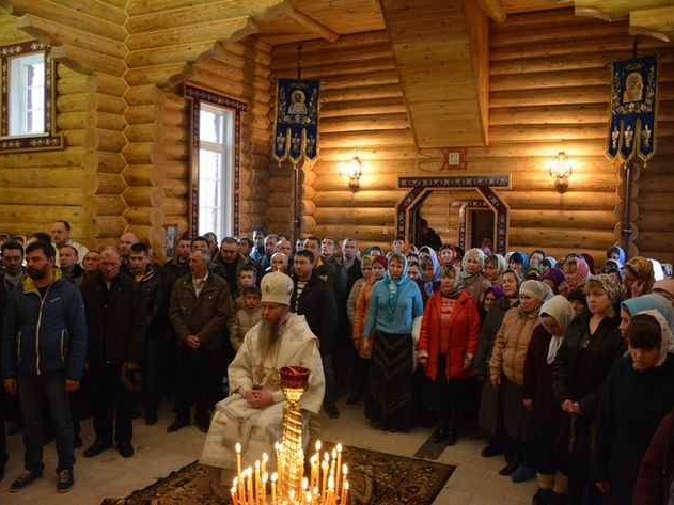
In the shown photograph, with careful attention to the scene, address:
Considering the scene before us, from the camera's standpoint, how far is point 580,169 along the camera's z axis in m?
11.3

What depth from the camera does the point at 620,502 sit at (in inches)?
138

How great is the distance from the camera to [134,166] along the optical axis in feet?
31.3

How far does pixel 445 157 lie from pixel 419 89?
1.80m

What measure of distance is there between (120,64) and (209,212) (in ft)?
13.6

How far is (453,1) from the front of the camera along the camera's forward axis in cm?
920

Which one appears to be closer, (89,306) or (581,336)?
(581,336)

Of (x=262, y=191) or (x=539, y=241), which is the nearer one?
(x=539, y=241)

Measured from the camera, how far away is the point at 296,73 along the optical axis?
13732mm

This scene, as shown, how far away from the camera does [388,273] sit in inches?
256

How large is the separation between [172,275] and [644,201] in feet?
27.5

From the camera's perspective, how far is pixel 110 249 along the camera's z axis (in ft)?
18.6

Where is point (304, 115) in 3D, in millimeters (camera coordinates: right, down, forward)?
(-656, -2805, 12610)

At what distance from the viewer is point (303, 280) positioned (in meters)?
6.74

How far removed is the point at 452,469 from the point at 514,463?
1.80 feet

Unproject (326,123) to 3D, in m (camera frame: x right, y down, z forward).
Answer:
(-0.24, -2.87, 13.62)

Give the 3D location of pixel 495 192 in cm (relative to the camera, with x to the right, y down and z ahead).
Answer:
(310, -117, 1197)

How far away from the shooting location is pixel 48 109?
9.82m

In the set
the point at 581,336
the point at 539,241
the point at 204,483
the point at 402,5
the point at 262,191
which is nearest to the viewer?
the point at 581,336

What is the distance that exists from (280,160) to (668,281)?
8.96m

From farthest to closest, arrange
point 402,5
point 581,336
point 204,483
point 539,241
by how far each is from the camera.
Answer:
point 539,241 → point 402,5 → point 204,483 → point 581,336

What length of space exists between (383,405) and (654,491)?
3.59 m
